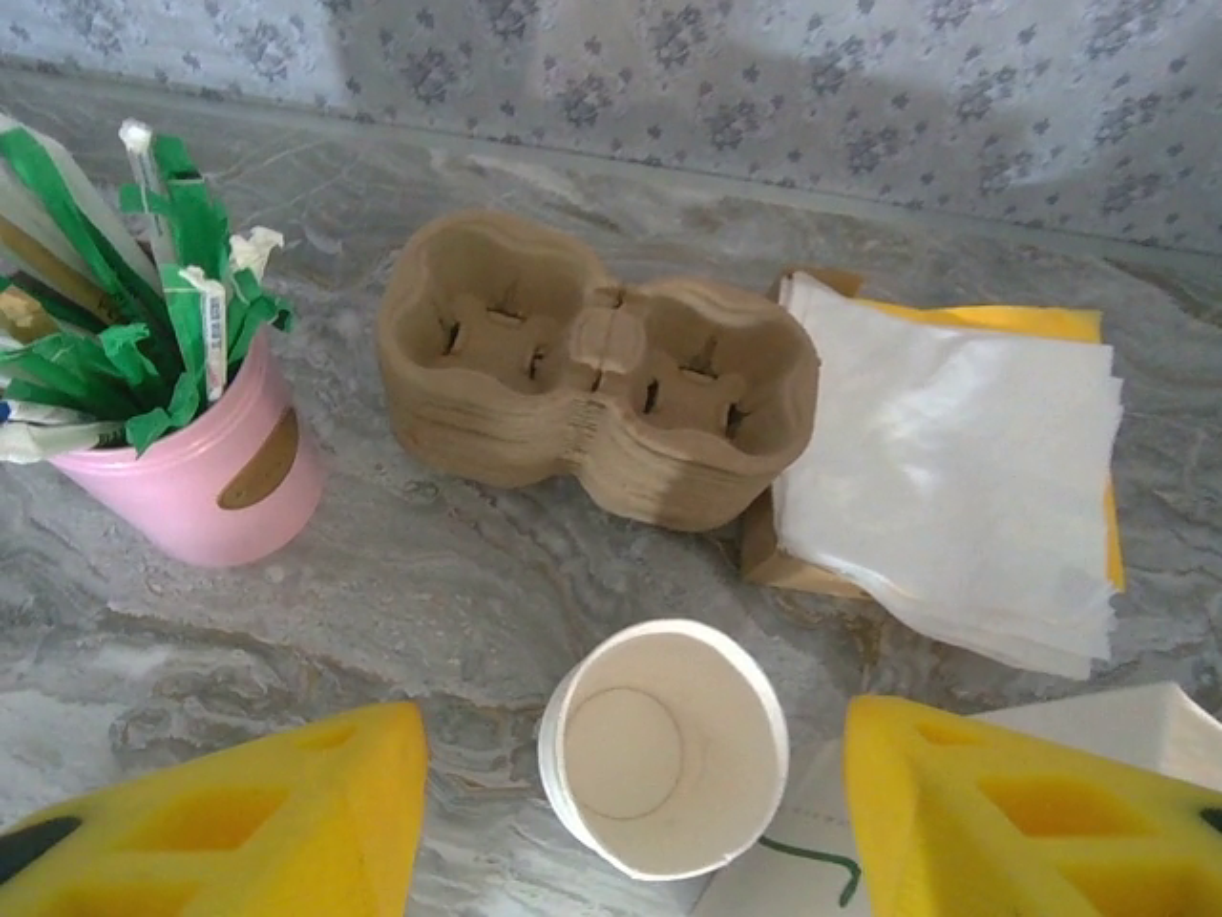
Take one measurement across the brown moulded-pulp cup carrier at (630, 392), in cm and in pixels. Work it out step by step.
Real span ≈ 20.9 cm
Edges: (381, 312), (803, 448)
Span in the image = sqrt((803 - 381)^2 + (448 - 312)^2) = 443 px
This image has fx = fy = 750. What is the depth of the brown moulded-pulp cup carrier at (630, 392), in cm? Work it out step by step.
Depth = focal length * real span / span in the image = 750 * 20.9 / 443 = 35.4 cm
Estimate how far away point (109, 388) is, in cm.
28.1
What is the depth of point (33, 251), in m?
0.286
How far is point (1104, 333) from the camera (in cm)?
60.2
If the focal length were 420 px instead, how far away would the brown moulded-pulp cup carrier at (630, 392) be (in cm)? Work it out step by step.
Depth = focal length * real span / span in the image = 420 * 20.9 / 443 = 19.8 cm
